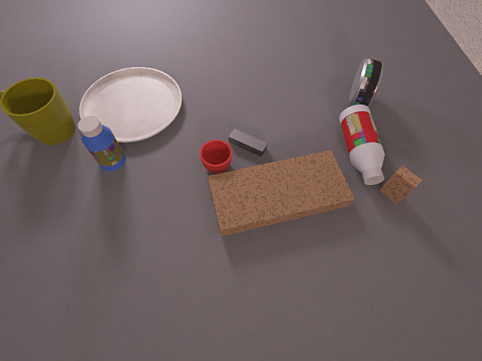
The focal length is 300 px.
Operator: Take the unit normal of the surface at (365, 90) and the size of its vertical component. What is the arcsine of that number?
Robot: 24 deg
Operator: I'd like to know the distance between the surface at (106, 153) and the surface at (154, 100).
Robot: 6.7 in
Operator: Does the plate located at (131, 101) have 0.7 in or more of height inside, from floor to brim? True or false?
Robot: False
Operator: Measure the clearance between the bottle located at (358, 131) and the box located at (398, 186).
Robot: 0.2 in
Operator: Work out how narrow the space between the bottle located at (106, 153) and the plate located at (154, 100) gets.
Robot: 0.3 in
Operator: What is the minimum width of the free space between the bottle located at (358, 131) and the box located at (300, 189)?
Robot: 1.0 in
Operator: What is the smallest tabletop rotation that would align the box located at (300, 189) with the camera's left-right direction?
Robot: 14 deg
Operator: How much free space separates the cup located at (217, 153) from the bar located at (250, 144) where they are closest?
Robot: 1.1 in
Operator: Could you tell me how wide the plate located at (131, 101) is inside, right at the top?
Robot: 7.3 in
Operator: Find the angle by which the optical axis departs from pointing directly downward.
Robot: 29 deg
